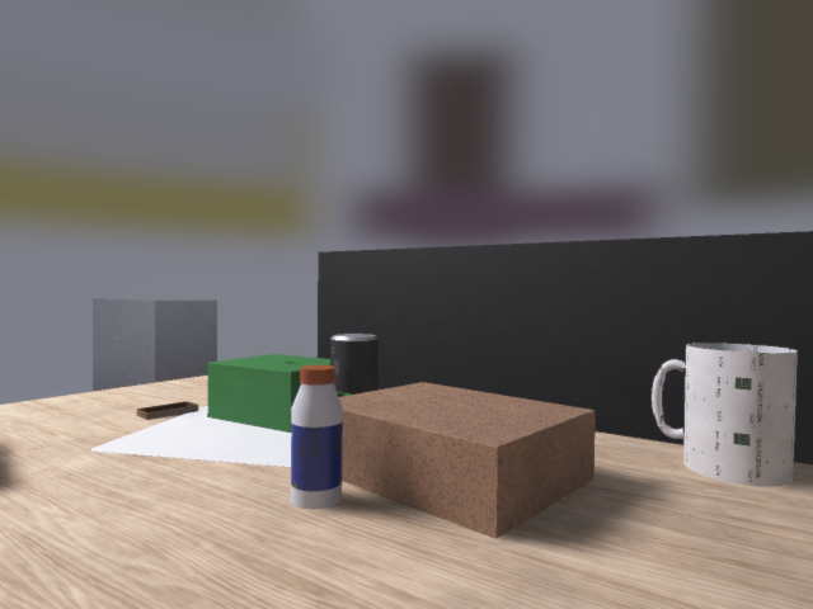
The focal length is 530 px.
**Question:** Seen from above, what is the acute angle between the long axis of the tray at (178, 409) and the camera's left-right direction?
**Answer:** About 50°

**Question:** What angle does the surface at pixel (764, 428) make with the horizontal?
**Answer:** About 90°

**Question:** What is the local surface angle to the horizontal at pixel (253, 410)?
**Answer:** About 90°

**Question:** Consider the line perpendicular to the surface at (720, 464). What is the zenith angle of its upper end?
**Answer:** About 89°

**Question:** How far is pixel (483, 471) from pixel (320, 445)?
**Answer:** About 0.14 metres

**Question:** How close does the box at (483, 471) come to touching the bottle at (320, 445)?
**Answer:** About 0.02 metres

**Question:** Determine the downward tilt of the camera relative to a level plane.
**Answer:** About 1°

